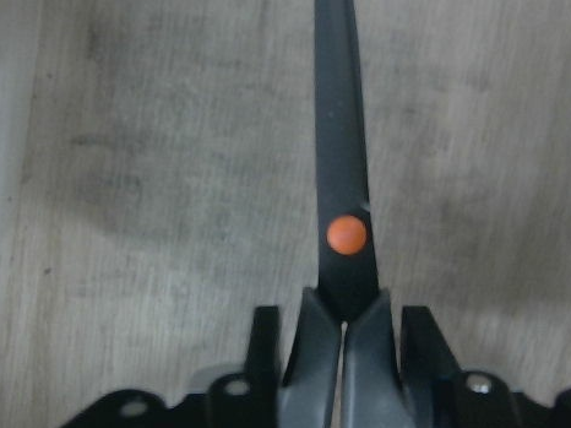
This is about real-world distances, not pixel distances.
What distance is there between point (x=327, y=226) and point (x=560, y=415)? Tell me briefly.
Looks like 6.8 cm.

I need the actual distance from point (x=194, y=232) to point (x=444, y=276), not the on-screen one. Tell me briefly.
The distance is about 7.9 cm.

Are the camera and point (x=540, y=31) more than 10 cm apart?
Yes.

